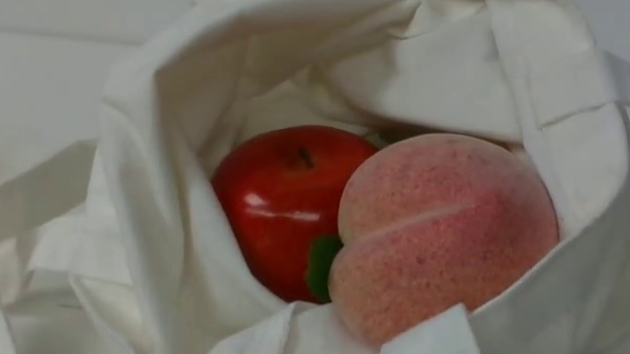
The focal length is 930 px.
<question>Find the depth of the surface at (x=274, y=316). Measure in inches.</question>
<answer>Its depth is about 12.4 in.</answer>
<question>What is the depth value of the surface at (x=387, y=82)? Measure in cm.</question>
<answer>Roughly 37.1 cm from the viewpoint.</answer>
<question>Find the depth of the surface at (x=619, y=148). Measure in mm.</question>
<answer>292 mm, roughly.</answer>
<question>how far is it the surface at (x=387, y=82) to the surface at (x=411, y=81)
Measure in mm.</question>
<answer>Around 10 mm.</answer>
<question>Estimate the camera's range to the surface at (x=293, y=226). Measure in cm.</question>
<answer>It's roughly 33.9 cm from the lens.</answer>
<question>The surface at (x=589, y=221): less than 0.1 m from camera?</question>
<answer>No.</answer>
